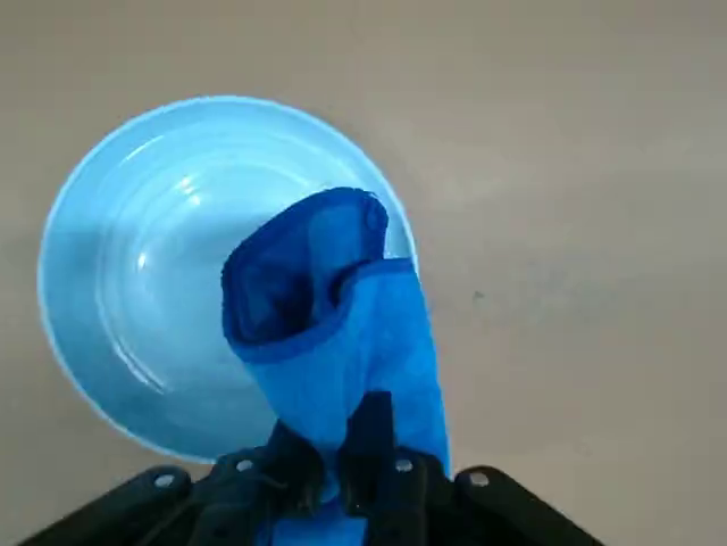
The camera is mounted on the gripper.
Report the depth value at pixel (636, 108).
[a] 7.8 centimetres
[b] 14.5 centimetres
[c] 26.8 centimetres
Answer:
c
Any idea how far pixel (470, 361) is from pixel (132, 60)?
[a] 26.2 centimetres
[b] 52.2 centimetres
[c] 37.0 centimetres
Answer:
a
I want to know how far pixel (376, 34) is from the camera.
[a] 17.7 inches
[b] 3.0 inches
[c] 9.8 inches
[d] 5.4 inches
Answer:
c
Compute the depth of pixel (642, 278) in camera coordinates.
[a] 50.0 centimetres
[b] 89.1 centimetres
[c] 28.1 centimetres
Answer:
c
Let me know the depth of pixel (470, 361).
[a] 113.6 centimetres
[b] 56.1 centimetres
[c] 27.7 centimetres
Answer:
c
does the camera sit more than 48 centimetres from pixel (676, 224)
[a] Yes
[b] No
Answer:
b
